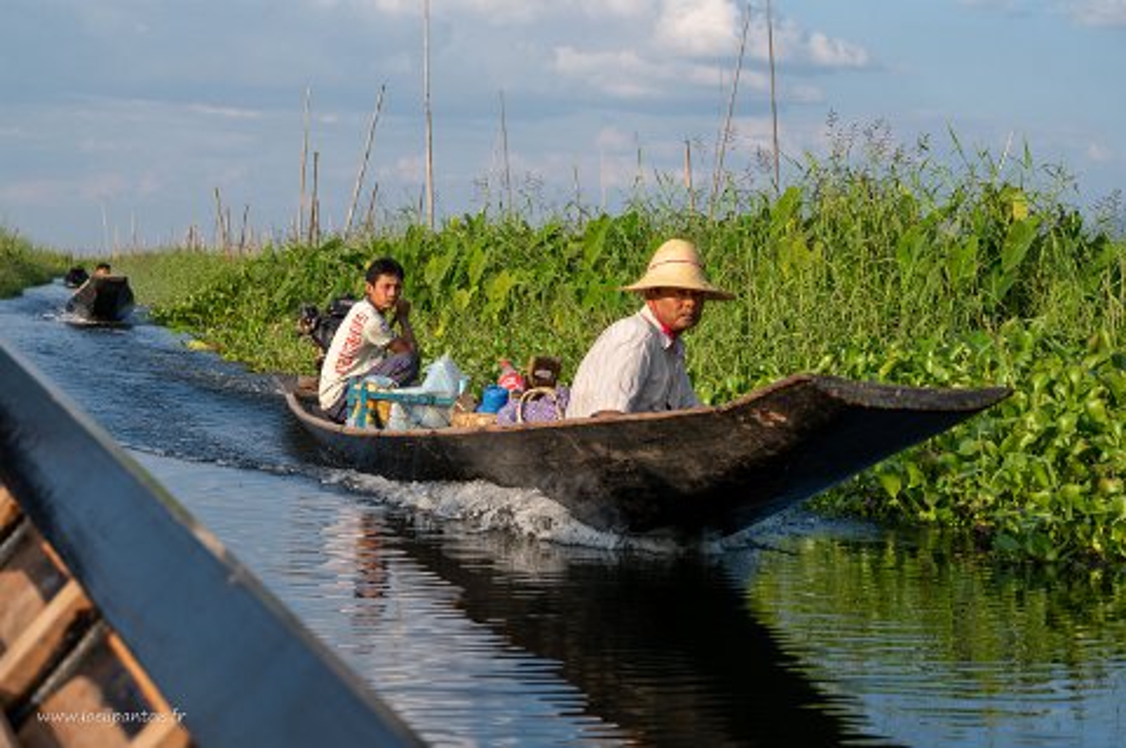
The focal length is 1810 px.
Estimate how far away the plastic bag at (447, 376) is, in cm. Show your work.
Endpoints: (429, 364), (457, 398)
Actual size ~ 24.5 cm
Apparent size = sqrt((457 - 429)**2 + (398 - 364)**2) = 44 px
Depth = focal length * actual size / apparent size = 1810 * 24.5 / 44 = 1007.8 cm
